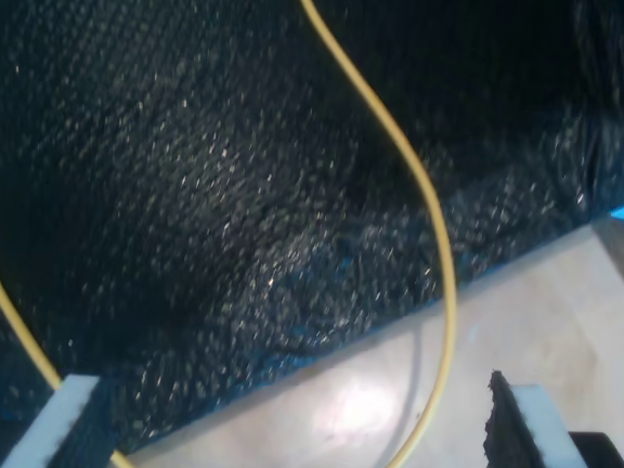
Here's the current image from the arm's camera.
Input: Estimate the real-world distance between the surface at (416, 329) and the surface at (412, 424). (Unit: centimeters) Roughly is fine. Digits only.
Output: 6
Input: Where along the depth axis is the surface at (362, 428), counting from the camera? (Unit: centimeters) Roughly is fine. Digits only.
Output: 42
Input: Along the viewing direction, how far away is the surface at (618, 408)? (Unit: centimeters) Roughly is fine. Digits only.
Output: 41
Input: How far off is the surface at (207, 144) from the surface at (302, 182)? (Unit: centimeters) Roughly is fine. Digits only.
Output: 7
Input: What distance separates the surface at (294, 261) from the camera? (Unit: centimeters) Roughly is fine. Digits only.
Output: 40
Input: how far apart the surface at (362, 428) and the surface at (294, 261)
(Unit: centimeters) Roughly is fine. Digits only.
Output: 11
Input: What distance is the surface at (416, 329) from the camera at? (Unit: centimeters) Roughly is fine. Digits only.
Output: 43
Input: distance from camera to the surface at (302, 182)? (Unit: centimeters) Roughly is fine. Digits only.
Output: 41
